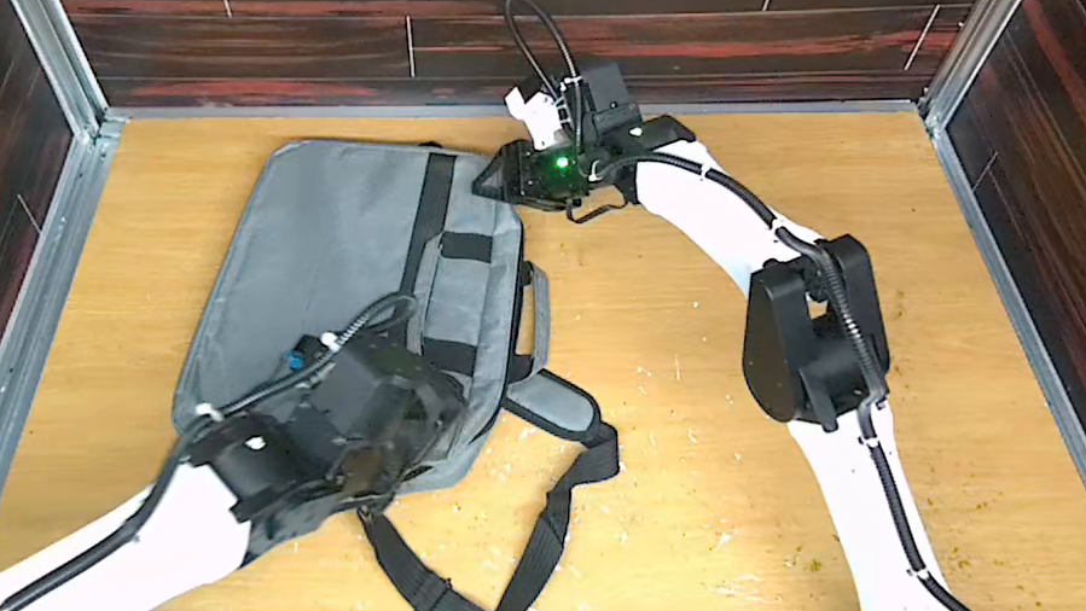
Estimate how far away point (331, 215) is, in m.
1.035
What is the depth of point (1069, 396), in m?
1.006
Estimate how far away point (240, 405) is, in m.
0.620
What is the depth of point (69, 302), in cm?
104.4
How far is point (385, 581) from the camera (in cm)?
83.0
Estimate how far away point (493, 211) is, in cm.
102.8
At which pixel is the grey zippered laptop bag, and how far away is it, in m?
(288, 233), 1.032 m
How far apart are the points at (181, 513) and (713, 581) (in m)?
0.540
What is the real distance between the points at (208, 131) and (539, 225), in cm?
48.5
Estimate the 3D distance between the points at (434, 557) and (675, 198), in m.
0.420
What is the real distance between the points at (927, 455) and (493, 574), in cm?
46.4
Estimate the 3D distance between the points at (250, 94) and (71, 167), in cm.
26.8
